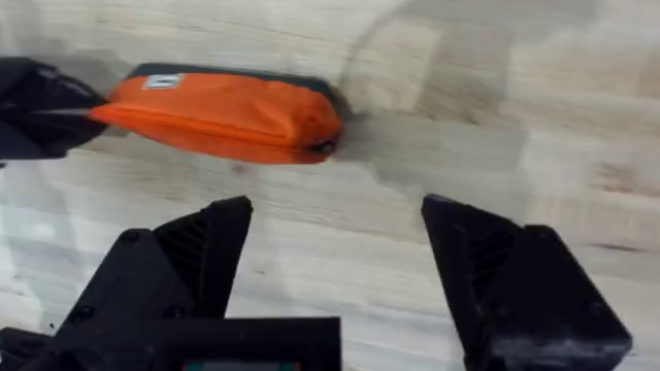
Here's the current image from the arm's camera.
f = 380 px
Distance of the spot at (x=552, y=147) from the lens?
14.5 in

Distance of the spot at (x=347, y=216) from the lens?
16.6 in

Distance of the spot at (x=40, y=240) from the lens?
19.5 in

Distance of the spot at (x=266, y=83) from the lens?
13.7 in

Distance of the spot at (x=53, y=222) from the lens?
19.0 in

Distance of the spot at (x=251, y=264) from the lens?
18.0 in

